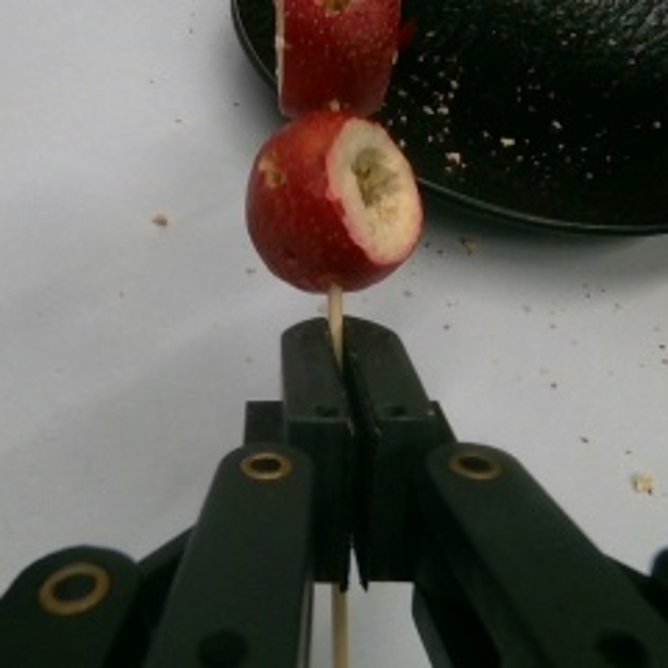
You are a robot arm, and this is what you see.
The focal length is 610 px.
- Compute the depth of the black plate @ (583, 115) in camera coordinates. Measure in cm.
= 23
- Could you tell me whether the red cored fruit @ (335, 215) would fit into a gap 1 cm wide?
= Nope
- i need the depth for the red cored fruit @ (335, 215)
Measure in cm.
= 8
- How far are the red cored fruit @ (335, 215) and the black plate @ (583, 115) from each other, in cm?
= 20
